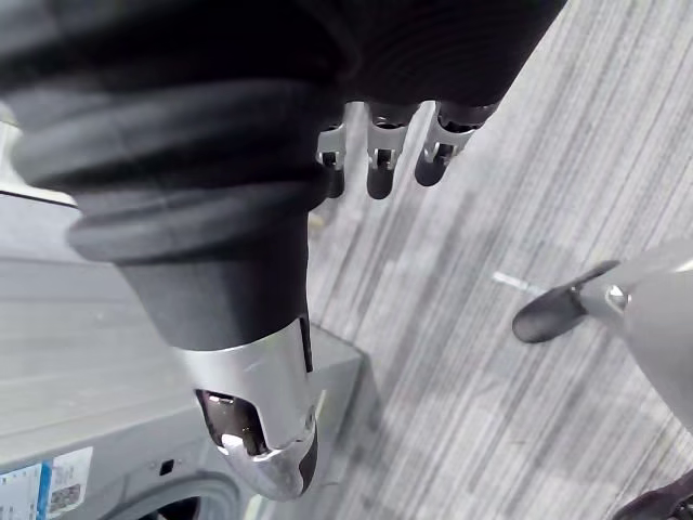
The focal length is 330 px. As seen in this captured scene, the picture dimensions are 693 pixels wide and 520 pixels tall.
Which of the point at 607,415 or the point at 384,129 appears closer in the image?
the point at 384,129

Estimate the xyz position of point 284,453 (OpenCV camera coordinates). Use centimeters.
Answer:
(-1.1, 3.9, 7.0)

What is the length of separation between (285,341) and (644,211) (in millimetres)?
656

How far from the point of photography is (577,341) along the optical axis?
0.53m

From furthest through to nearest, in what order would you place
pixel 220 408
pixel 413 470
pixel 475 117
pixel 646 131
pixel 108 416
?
pixel 413 470 > pixel 646 131 > pixel 108 416 > pixel 475 117 > pixel 220 408

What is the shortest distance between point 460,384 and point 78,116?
67.8cm

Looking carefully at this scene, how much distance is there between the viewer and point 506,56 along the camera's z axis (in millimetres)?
79

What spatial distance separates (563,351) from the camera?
543 millimetres

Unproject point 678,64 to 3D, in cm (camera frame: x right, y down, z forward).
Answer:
(52.0, -31.6, 47.6)

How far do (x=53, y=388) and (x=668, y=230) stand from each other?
83.1 cm

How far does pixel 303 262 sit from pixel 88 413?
1.275ft

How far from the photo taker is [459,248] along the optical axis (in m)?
0.62

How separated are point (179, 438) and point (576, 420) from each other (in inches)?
23.59

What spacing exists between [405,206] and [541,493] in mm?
571

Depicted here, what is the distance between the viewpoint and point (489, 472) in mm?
592

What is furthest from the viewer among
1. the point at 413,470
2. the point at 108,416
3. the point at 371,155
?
the point at 413,470

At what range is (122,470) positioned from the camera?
324 millimetres

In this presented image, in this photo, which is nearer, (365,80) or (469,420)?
(365,80)

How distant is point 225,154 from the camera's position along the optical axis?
4.5 cm

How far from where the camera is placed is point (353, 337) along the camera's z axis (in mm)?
733

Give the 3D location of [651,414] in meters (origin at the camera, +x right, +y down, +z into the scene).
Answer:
(0.478, 0.217, 0.487)

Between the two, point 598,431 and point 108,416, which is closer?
point 108,416

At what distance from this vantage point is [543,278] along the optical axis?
557 millimetres
